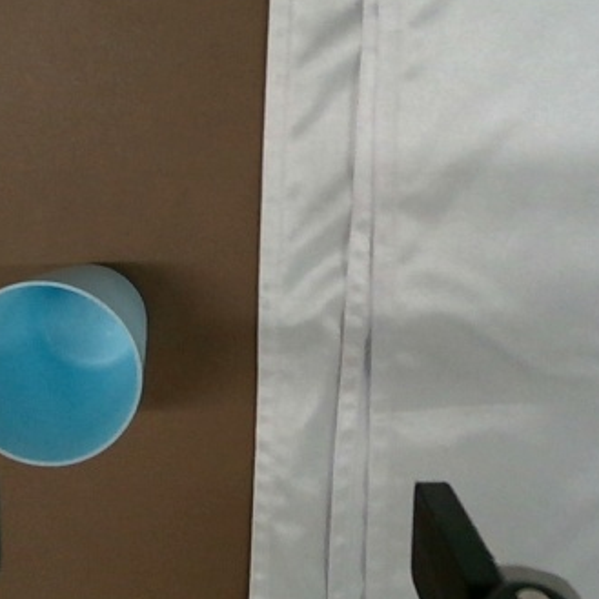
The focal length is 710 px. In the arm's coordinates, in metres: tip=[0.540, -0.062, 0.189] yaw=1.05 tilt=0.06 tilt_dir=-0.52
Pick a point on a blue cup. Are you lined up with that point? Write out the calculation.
Blue cup: pixel (50, 372)
Where the gripper would land: (231, 312)
Gap right in the image ≈ -0.089 m
Gap up in the image ≈ -0.026 m
Image right, in the arm's axes = (cos(yaw), sin(yaw)) = (cos(1.05), sin(1.05)) = (0.498, 0.867)
Image up, in the arm's axes = (-sin(yaw), cos(yaw)) = (-0.867, 0.498)
Move = gap right × image right + gap up × image up = -0.089 × (0.498, 0.867) + (-0.026) × (-0.867, 0.498) = (-0.022, -0.090) m
Goal = tip + move = (0.540, -0.062) + (-0.022, -0.090) = (0.518, -0.152) m
Length of the move = √((-0.022)² + (-0.090)²) = 0.093 m
Lined up (within 0.02 m)? 0.093 ≥ 0.02, so no
